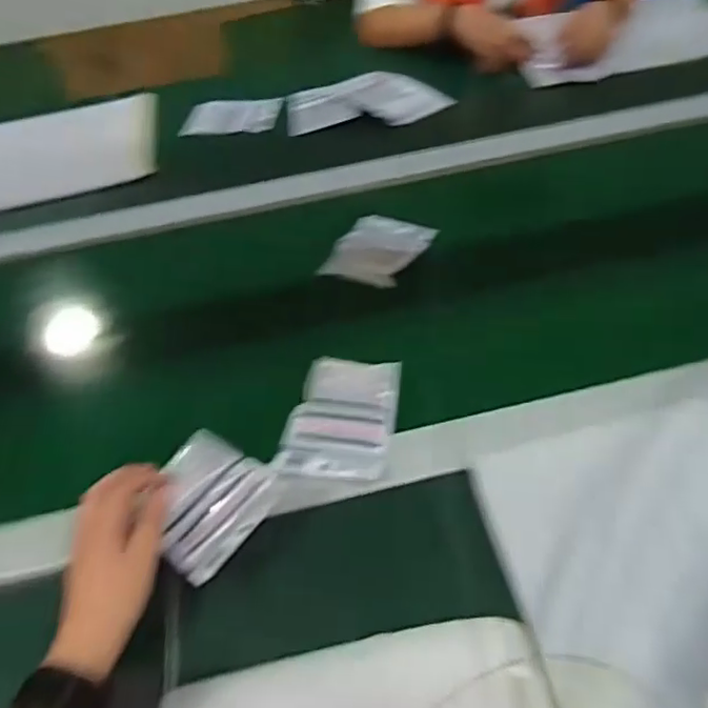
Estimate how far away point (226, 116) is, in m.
1.06
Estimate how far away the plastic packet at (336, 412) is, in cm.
60.6
